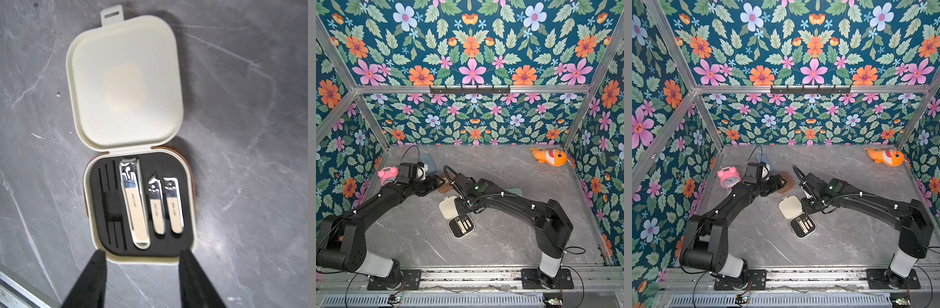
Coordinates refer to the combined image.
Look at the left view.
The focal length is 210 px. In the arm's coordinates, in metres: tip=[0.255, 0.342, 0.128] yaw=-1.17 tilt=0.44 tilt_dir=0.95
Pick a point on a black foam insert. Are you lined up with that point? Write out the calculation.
Black foam insert: at (110, 206)
Going straight down, the gripper lands at: (158, 191)
Error right in the image ≈ -0.050 m
Error up in the image ≈ -0.021 m
Image right, in the arm's axes = (cos(yaw), sin(yaw)) = (cos(-1.17), sin(-1.17)) = (0.390, -0.921)
Image up, in the arm's axes = (-sin(yaw), cos(yaw)) = (0.921, 0.390)
Move = error right × image right + error up × image up = -0.050 × (0.390, -0.921) + (-0.021) × (0.921, 0.390) = (-0.039, 0.038) m
Target = tip + move = (0.255, 0.342) + (-0.039, 0.038) = (0.216, 0.380) m
Distance to move = √((-0.039)² + 0.038²) = 0.054 m
Lined up (within 0.02 m)? 0.054 ≥ 0.02, so no
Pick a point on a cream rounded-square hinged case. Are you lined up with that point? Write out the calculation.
Cream rounded-square hinged case: at (125, 90)
Going straight down, the gripper lands at: (158, 191)
Error right in the image ≈ -0.035 m
Error up in the image ≈ 0.090 m
Image right, in the arm's axes = (cos(yaw), sin(yaw)) = (cos(-1.17), sin(-1.17)) = (0.390, -0.921)
Image up, in the arm's axes = (-sin(yaw), cos(yaw)) = (0.921, 0.390)
Move = error right × image right + error up × image up = -0.035 × (0.390, -0.921) + 0.090 × (0.921, 0.390) = (0.069, 0.067) m
Target = tip + move = (0.255, 0.342) + (0.069, 0.067) = (0.324, 0.409) m
Distance to move = √(0.069² + 0.067²) = 0.096 m
Lined up (within 0.02 m)? 0.096 ≥ 0.02, so no
